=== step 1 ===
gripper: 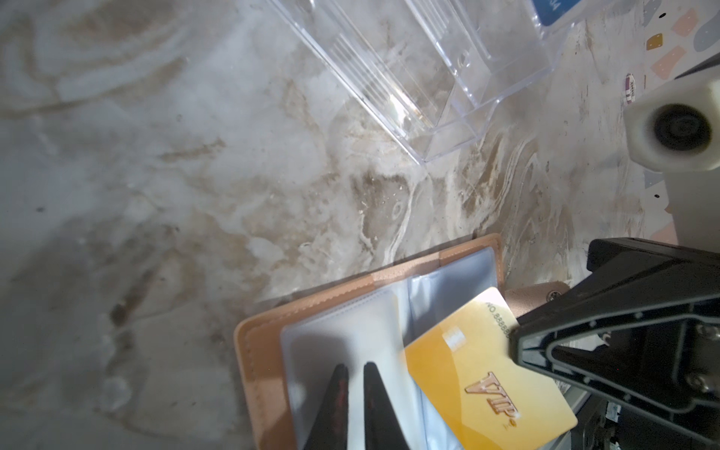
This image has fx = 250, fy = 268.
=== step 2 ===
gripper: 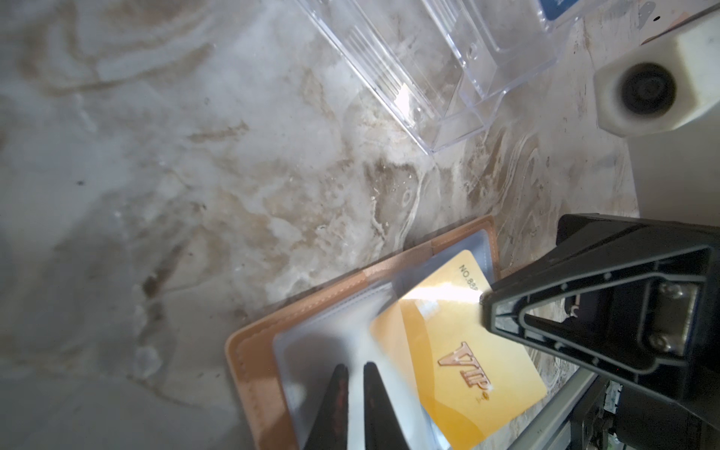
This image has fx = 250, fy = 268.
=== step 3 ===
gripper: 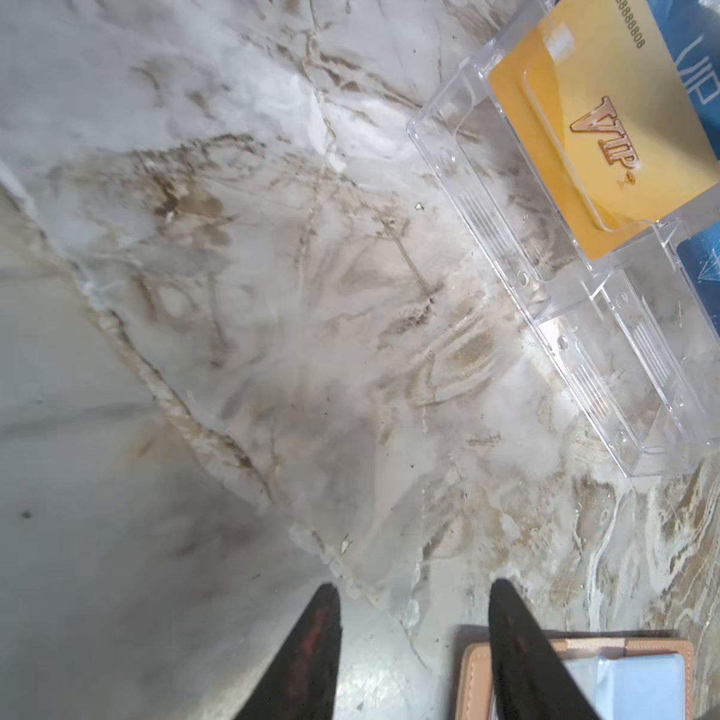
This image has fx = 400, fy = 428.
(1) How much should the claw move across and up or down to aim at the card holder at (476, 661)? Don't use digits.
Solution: Right by two centimetres, down by seven centimetres
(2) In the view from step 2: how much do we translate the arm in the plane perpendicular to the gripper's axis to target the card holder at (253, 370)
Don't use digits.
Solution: Left by three centimetres, up by one centimetre
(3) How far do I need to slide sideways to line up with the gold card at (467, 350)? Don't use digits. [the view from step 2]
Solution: Right by five centimetres
